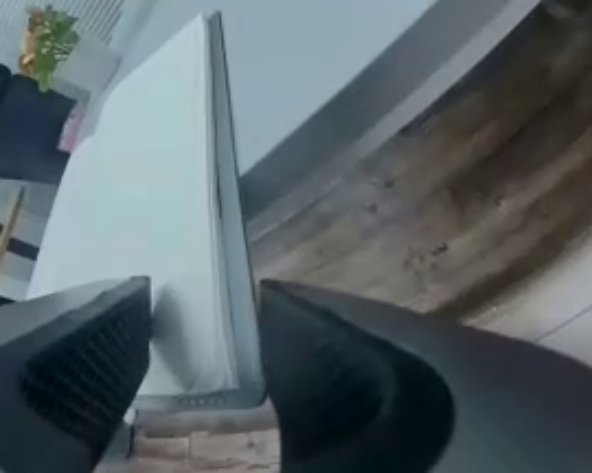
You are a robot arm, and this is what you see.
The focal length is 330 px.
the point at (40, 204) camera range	170.7 centimetres.
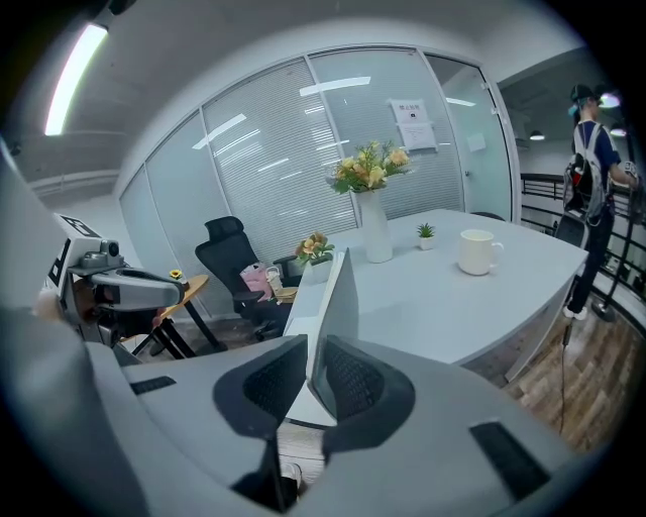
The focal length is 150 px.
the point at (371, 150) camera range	31.1 centimetres.
